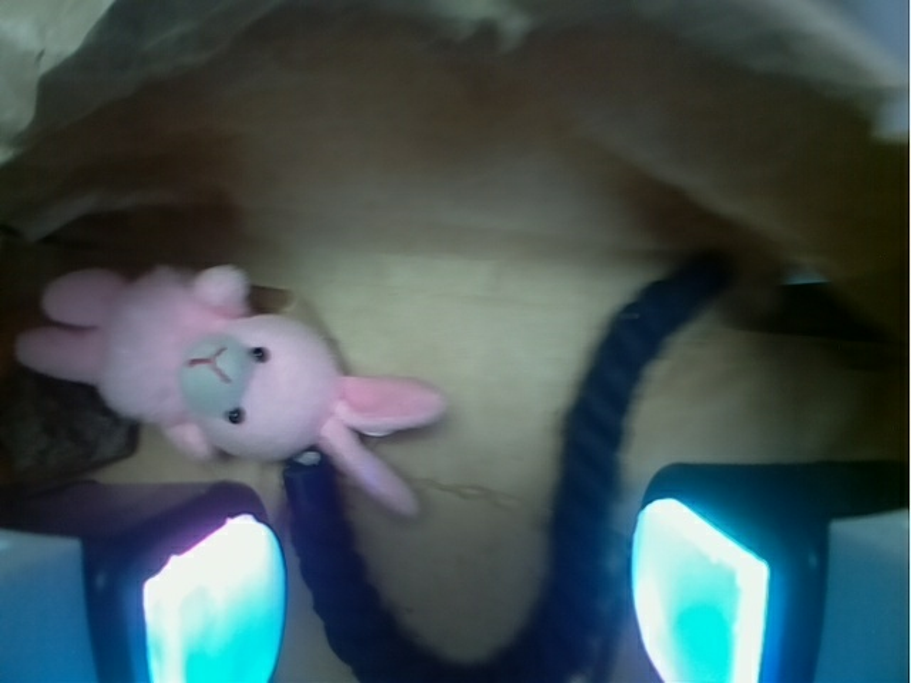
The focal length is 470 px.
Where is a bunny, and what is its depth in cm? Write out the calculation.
Pixel: (175, 355)
Opposite edges: (58, 277), (360, 443)
Size in the image = sqrt((360 - 58)**2 + (443 - 277)**2) = 345 px
Real size ~ 8.9 cm
Distance = focal length * real size / size in the image = 470 * 8.9 / 345 = 12.1 cm
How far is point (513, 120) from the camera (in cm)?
11.5
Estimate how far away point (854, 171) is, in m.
0.079
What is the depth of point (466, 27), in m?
0.071
